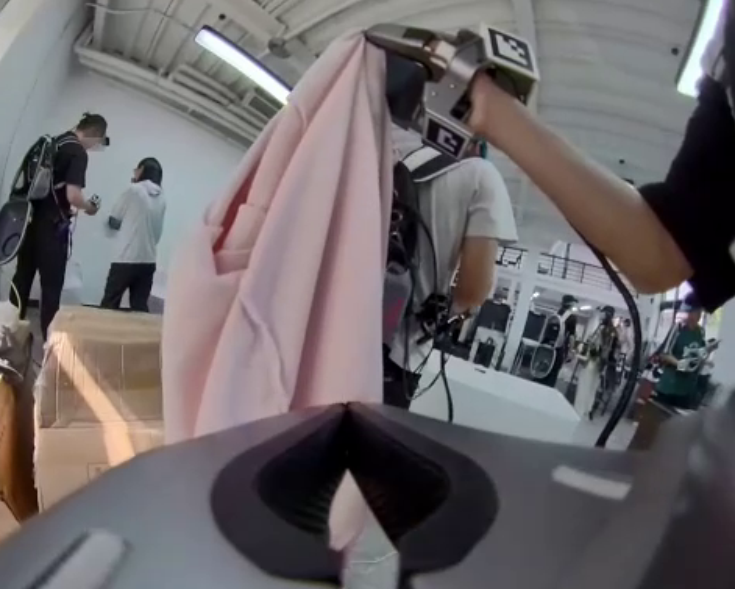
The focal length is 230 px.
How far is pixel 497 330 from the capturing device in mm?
3884

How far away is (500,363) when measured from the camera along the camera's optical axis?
3599mm

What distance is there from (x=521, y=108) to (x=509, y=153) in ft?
0.169

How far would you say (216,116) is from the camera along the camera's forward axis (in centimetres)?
186.5

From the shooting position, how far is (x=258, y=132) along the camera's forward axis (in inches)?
88.54

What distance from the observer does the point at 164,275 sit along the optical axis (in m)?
1.989

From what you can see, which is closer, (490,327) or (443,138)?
(443,138)

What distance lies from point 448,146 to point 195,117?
3185mm

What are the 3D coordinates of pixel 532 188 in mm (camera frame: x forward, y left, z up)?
(2757, -2291, 1436)

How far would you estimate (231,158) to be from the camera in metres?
2.443

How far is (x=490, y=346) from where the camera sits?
3.659 metres

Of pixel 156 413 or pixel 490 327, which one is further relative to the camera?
pixel 490 327

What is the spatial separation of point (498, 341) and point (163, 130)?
5465mm

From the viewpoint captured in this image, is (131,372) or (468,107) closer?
(468,107)

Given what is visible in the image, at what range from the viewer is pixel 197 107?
1.671 metres

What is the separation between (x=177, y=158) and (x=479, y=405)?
362.5 cm

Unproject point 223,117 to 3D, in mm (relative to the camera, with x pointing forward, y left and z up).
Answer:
(1907, 1511, 1940)
